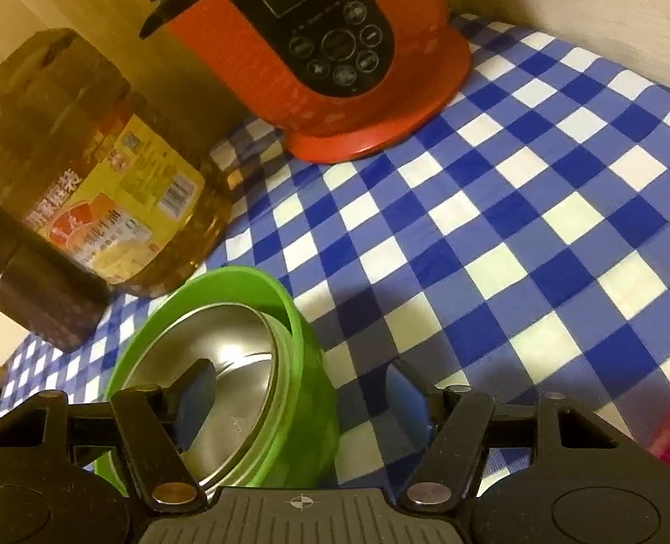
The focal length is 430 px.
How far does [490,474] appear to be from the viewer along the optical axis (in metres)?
0.15

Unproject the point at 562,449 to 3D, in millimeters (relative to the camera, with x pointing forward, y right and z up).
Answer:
(67, 42, -32)

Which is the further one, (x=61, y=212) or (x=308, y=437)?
(x=61, y=212)

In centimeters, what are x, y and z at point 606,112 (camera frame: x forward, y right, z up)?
(23.2, 18.2, 10.3)

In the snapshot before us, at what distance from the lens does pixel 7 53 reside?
250 mm

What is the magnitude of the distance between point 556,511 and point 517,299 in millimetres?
170

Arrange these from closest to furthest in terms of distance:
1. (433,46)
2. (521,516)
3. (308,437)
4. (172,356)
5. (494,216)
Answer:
(521,516)
(308,437)
(172,356)
(494,216)
(433,46)

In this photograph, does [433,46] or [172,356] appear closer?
[172,356]

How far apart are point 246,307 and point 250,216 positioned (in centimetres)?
21.0

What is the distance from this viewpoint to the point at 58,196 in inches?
11.67

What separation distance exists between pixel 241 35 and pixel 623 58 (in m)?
0.28

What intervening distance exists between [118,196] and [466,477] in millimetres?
340

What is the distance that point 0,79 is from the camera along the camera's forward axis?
241 mm

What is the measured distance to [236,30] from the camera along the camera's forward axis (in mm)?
253

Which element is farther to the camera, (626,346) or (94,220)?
(94,220)

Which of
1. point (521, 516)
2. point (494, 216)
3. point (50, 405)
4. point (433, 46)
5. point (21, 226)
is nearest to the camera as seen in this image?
point (521, 516)

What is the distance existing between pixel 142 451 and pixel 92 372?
0.42 metres

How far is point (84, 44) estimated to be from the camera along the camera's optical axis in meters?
0.30

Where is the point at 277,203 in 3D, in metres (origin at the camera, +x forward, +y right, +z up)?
(0.380, -0.050, 0.061)

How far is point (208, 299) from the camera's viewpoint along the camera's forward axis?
0.22 meters

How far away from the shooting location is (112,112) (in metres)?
0.31

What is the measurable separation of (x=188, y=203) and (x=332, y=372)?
213 mm

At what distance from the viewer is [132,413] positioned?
81mm
